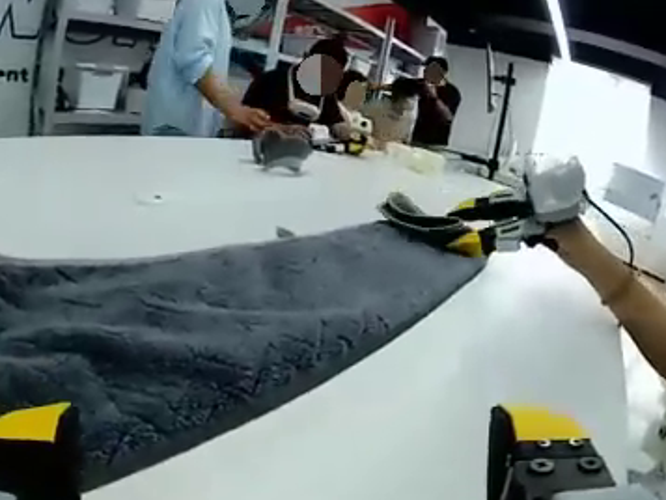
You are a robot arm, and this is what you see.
### What's the camera depth reading for the surface at 15,435? Use a full sentence.
Along the camera's viewing axis, the surface at 15,435 is 68 mm out.

### Find how much deeper the surface at 62,19 is than the surface at 435,245 in this image. Use a full sentence.
Subtracting the depth of the surface at 435,245 from that of the surface at 62,19 gives 830 mm.

### What's the depth to the surface at 191,30? Use a full sentence.
The camera is separated from the surface at 191,30 by 1124 mm.

### The surface at 467,112 closer than 11000 mm to the lens? (yes/no)
Yes

